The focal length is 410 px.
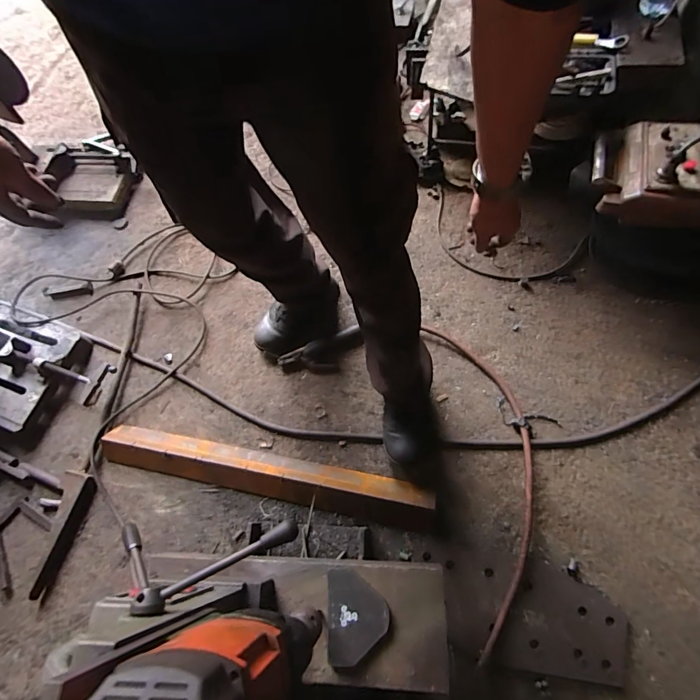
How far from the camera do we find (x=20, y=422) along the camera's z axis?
1030mm

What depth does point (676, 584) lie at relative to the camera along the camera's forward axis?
79.3 cm

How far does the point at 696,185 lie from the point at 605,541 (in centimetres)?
73.0

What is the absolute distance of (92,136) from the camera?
1477 millimetres

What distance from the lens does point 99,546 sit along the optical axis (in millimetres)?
957

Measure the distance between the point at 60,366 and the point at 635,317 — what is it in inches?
58.18

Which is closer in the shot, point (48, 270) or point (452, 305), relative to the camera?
point (452, 305)

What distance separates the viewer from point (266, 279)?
923 mm

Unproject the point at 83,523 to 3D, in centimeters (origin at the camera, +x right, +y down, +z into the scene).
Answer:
(-64.0, 41.7, 97.8)

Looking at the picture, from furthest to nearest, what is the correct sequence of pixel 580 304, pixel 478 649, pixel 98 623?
pixel 580 304 > pixel 478 649 > pixel 98 623

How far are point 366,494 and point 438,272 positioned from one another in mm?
624

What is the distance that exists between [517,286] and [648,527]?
0.61 m

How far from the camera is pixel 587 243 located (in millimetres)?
1081

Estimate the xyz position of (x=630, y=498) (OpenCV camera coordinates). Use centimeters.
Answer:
(59.6, 31.5, 86.5)

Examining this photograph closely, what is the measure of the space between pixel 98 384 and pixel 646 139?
1371 millimetres

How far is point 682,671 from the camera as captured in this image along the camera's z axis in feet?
2.44

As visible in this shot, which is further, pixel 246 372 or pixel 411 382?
pixel 246 372

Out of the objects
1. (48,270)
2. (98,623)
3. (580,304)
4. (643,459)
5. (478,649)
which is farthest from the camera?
(48,270)

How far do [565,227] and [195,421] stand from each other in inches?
44.29

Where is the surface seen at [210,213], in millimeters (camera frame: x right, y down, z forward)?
(-215, -210, 627)

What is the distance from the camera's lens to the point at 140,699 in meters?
0.26

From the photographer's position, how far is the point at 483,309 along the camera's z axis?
107.6cm

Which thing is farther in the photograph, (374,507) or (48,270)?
(48,270)
